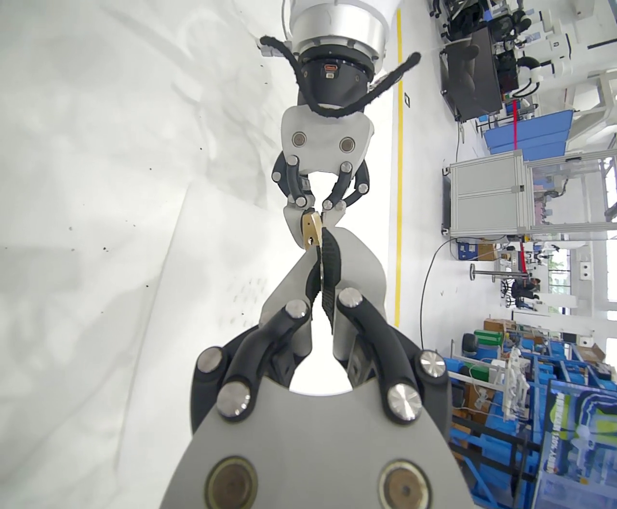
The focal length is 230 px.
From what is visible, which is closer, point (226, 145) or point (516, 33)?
point (226, 145)

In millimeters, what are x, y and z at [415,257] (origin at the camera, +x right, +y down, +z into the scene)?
(1085, 141, 2318)

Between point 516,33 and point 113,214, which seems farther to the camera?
point 516,33

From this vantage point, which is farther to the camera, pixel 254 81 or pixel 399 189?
pixel 399 189

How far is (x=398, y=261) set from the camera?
2070 millimetres

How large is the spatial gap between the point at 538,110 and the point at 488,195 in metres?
4.886

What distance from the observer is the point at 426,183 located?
262.2cm

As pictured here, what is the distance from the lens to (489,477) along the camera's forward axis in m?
1.830

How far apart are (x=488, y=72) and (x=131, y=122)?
4.287m

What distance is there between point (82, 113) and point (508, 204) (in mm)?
3358

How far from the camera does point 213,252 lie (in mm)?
257

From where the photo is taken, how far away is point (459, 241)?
3316 mm

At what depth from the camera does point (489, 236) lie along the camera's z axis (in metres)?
2.678

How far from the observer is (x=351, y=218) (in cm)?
43.5

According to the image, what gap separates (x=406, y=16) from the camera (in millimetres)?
2476

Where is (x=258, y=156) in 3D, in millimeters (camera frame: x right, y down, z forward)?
(-67, -115, 302)

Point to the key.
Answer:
(312, 229)

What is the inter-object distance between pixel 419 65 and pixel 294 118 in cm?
346.6
